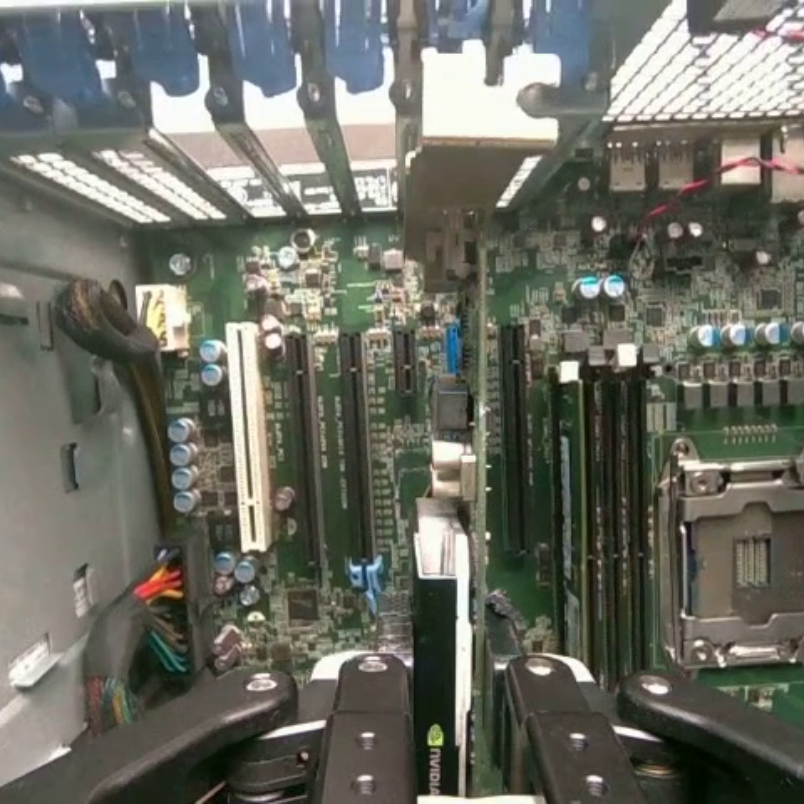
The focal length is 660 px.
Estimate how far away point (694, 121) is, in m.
0.219
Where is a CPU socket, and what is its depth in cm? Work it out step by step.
Pixel: (752, 528)
Edge pixels: (749, 461), (753, 663)
Size in the image = sqrt((753 - 749)**2 + (663 - 461)**2) = 202 px
Physical size ~ 8.4 cm
Distance from the camera = focal length * physical size / size in the image = 660 * 8.4 / 202 = 27.4 cm
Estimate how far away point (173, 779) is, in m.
0.081
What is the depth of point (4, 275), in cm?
17.0
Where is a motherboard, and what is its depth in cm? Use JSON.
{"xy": [689, 360], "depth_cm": 26.0}
